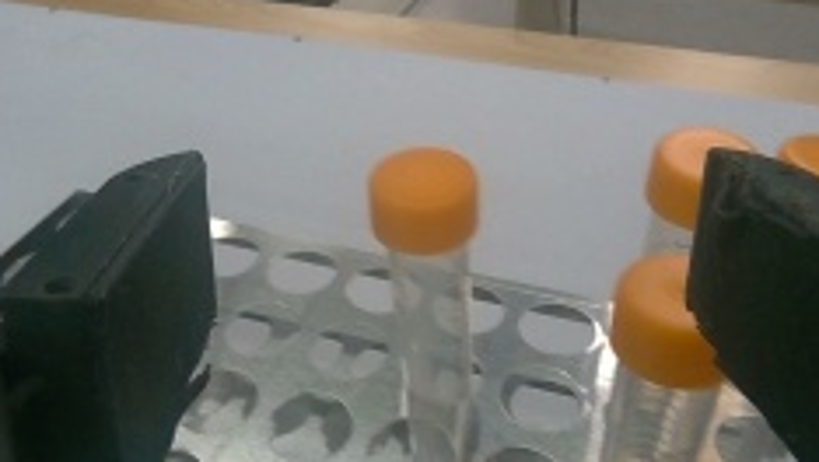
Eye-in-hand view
The orange cap at pixel 421,183: how wide, in millimeters? Answer in JSON.
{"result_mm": 19}
Depth reading at the orange cap at pixel 421,183, in millimeters? Answer in JSON.
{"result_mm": 141}
